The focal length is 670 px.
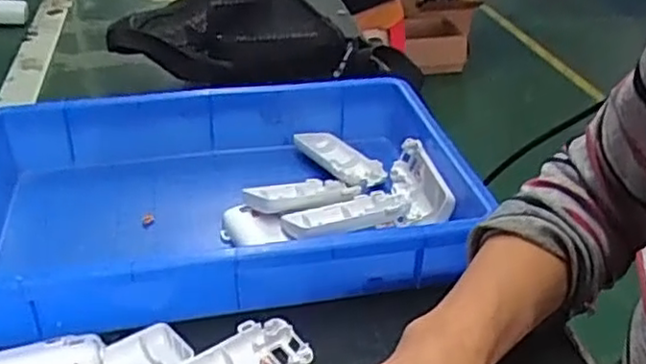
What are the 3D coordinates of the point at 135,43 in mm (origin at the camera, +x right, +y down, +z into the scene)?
(-190, -140, 691)

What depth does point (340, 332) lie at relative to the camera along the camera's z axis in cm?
44.9

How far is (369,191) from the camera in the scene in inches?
22.02

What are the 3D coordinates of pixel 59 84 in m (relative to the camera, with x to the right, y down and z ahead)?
(-0.330, -0.121, 0.854)

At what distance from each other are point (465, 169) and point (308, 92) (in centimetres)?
19.1

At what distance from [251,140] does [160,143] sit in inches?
3.34

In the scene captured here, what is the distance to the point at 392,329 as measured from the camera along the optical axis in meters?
0.450

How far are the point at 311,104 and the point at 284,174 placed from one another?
0.282 feet

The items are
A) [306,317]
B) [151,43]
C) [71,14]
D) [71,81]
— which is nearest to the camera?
[306,317]

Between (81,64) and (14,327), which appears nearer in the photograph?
(14,327)

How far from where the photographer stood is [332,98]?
64.4cm

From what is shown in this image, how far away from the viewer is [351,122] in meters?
0.656

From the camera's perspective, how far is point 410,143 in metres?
0.581

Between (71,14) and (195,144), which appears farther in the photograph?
(71,14)

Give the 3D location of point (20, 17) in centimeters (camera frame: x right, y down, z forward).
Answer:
(-45.2, -24.5, 102.5)

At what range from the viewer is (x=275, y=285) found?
44.2 cm

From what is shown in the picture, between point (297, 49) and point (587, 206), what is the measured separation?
1.569 ft

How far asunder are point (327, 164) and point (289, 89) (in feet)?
0.272

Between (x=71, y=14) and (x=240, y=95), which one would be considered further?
(x=71, y=14)

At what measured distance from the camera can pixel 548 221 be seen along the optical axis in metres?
0.393

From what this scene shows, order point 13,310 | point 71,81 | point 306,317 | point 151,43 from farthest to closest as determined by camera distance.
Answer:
point 71,81, point 151,43, point 306,317, point 13,310

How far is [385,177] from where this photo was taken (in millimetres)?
600

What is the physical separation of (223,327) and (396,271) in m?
0.124
